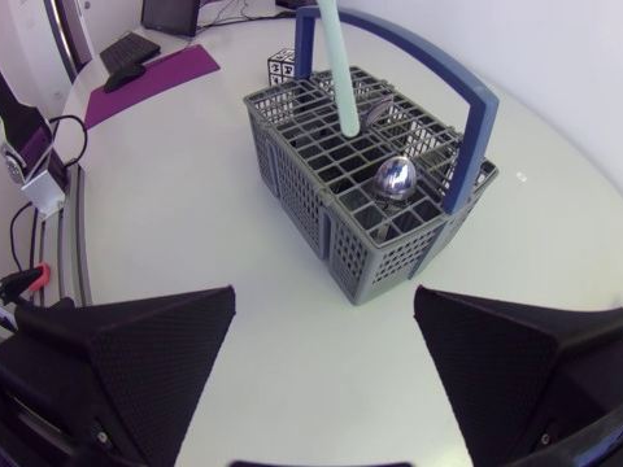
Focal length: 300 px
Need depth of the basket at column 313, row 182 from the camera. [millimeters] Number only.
208
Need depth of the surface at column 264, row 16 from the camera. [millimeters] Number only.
822
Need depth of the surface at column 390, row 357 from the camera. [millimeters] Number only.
251
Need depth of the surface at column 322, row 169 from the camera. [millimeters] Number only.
215
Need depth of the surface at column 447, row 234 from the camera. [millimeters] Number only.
241
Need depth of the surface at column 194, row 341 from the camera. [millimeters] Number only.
73
